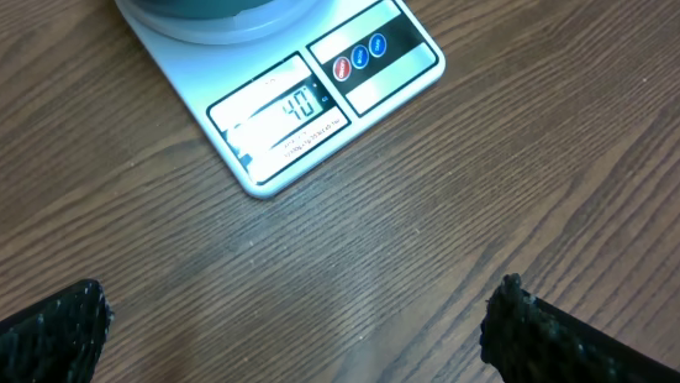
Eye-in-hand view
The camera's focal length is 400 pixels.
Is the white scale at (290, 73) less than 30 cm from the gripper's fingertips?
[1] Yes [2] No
[1]
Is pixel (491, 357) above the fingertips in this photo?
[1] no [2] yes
[1]
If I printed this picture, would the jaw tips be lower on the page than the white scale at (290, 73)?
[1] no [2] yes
[2]
